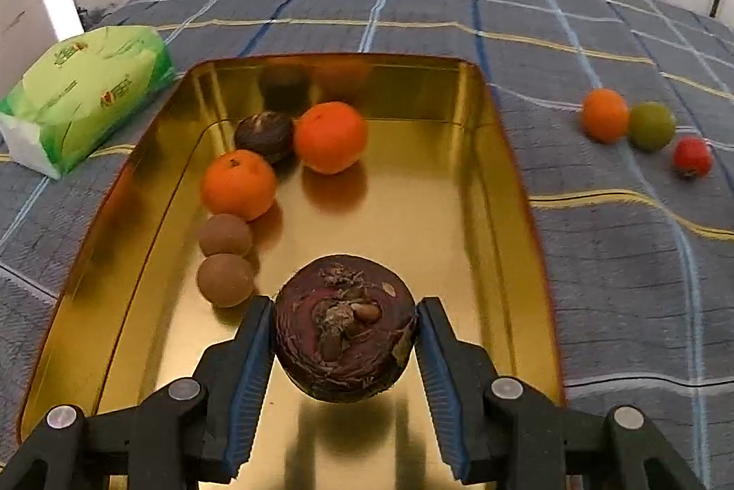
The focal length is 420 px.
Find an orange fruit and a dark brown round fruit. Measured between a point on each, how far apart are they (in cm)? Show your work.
Orange fruit: pixel (240, 182), depth ≈ 20.0 cm
Dark brown round fruit: pixel (225, 278), depth ≈ 17.2 cm
Gap in the image plane ≈ 4.2 cm
Depth gap = 20.0 - 17.2 = 2.8 cm
Distance = √(gap in the image plane² + depth gap²) = √(4.2² + 2.8²) = 5.0 cm
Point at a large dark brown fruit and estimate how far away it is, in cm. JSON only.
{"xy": [347, 321], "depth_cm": 9.9}
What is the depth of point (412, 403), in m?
0.152
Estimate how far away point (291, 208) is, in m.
0.224
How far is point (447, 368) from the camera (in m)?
0.082
